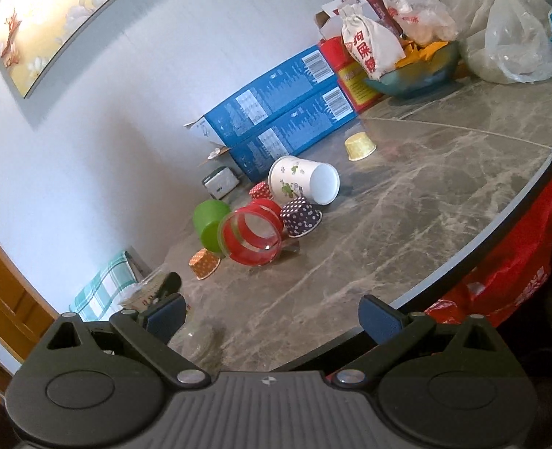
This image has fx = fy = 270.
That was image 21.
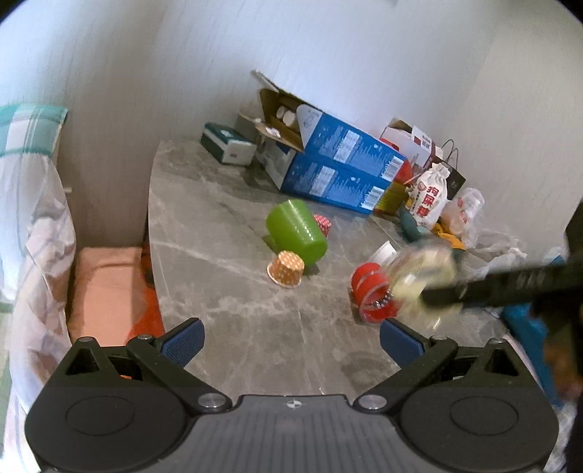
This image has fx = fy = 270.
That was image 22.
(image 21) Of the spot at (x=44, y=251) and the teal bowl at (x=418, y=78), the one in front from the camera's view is the teal bowl at (x=418, y=78).
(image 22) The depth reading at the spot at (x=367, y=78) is 29.0 inches.
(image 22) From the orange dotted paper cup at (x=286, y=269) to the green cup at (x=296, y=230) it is 2.6 inches.
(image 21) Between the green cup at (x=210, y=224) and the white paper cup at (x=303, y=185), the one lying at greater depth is the green cup.
